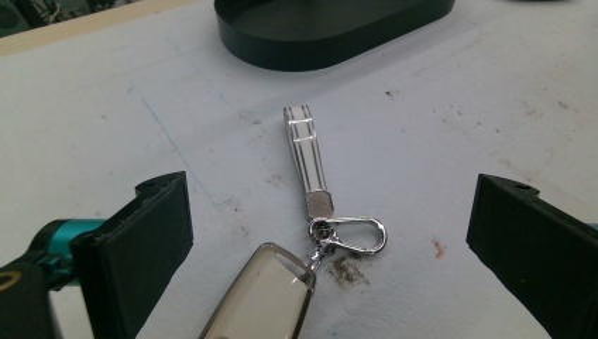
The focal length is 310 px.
[request] Can you see whether the point at 364,291 or the point at 474,69 is farther from the camera?
[reply] The point at 474,69
[request] What's the range from the camera to the point at 381,291?
[reply] About 0.164 m
[request] Quick one: depth of the point at 447,164?
[reply] About 0.216 m
[request] what is distance between the point at 381,291 and the point at 576,115
[reply] About 0.232 m
[request] Is the distance from the camera to the point at 131,168 smaller than the distance from the camera to the point at 131,322? Yes or no?
[reply] No
[request] What's the z-distance of the point at 576,115 from the camera?
[reply] About 0.251 m
